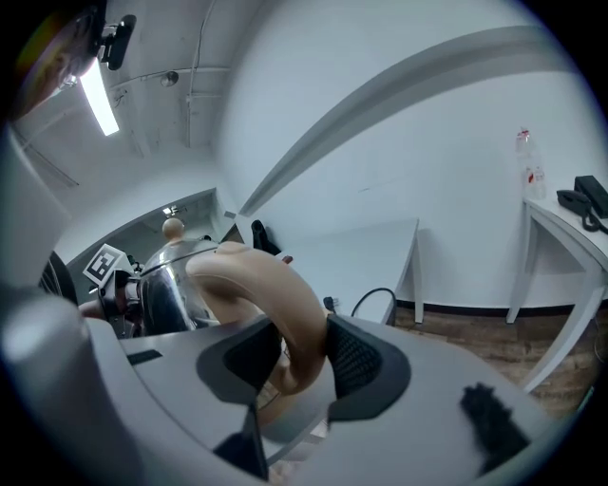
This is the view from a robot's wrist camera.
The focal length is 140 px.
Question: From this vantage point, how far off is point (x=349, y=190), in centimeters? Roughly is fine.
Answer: 91 centimeters

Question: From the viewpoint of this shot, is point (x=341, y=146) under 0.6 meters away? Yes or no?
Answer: no

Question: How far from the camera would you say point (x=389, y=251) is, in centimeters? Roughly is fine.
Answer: 47 centimeters

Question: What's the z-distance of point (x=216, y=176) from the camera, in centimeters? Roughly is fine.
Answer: 215 centimeters

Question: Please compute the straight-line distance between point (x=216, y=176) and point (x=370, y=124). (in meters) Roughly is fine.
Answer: 2.51 meters

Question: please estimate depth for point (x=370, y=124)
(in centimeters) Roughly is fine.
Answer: 62 centimeters

